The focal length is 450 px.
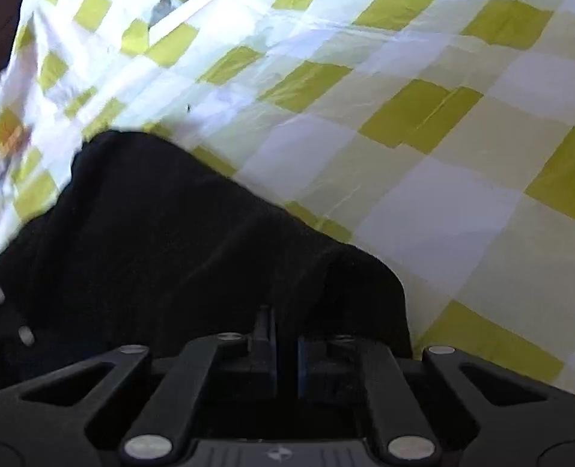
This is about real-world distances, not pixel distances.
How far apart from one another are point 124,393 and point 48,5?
0.693 metres

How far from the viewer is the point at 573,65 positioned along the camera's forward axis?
20.2cm

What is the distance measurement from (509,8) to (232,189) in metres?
0.233

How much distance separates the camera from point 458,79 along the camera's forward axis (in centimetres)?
23.8

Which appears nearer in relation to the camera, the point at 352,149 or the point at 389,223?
the point at 389,223

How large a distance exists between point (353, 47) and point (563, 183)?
0.660ft

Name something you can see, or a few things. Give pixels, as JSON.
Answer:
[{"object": "black pants", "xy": [179, 250]}]

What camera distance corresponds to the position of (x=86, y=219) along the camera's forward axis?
278 mm

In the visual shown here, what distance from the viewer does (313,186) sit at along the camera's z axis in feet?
0.775

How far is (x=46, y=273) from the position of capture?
255 millimetres

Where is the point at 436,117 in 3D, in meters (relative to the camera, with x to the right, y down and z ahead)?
(0.081, -0.062, 0.226)

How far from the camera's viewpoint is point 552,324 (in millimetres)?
136

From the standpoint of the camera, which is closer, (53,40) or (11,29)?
(53,40)

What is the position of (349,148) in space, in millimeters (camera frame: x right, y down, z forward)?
(34, -47, 241)

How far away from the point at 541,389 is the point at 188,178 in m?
0.226

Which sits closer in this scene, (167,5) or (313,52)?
(313,52)

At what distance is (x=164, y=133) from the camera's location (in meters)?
0.355

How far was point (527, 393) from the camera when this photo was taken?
6.9 cm
